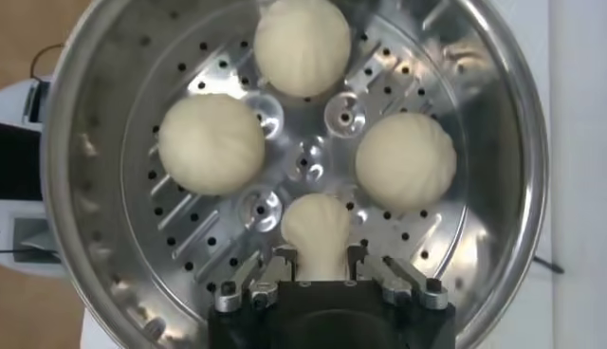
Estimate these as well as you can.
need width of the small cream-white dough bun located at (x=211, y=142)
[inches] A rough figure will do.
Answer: Approximately 3 inches.
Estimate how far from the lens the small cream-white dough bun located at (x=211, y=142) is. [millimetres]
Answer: Approximately 195 millimetres.
